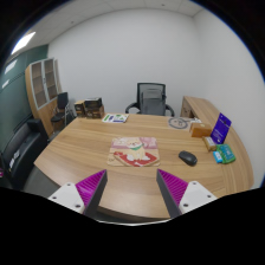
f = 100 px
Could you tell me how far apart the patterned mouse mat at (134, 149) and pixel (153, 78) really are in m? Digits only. 1.54
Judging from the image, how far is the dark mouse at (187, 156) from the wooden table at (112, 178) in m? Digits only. 0.37
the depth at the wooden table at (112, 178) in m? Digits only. 0.42
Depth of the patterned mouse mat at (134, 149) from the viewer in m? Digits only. 0.55
